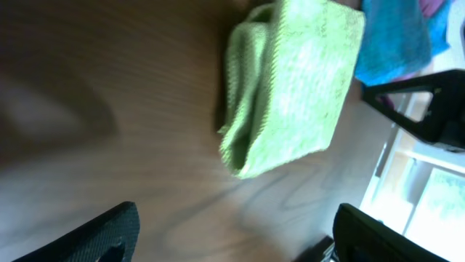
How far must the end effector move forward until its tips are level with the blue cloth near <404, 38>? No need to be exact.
I'd say 30 cm.
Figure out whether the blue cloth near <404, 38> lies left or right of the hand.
Hmm, right.
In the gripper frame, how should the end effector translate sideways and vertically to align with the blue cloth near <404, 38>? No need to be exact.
It's 25 cm to the right and 4 cm up in the gripper's frame.
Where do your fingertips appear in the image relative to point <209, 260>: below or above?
The fingertips appear above point <209, 260> in the image.
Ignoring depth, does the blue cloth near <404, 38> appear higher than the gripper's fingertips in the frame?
Yes.
